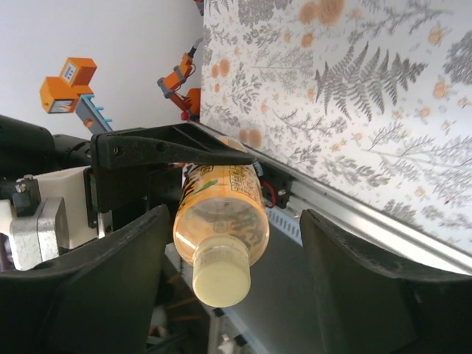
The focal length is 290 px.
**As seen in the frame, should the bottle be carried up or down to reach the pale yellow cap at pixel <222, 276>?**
down

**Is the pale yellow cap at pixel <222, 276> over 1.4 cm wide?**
yes

